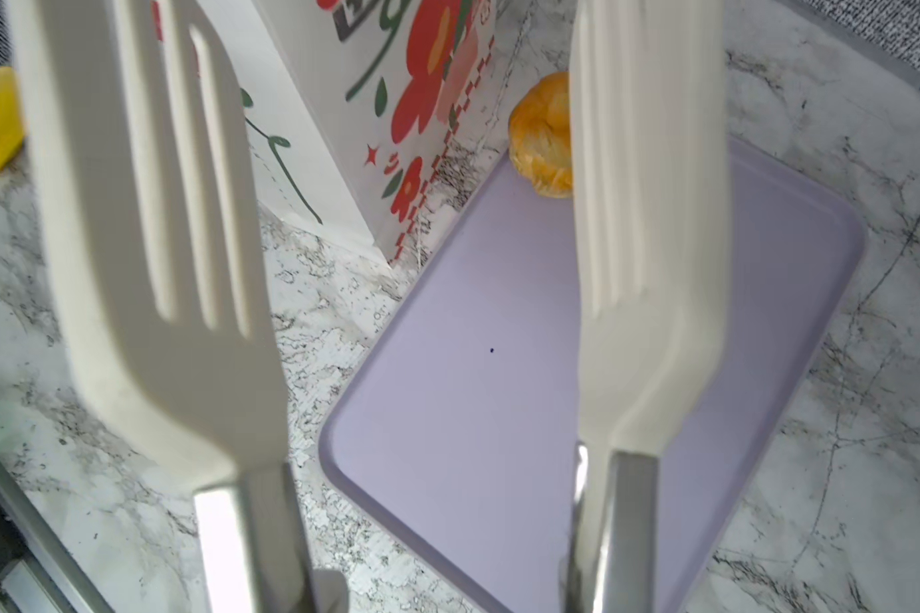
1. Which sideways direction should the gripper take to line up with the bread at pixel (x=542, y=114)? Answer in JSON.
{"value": "right"}
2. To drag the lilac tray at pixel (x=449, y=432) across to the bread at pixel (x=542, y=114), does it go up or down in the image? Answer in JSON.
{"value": "up"}
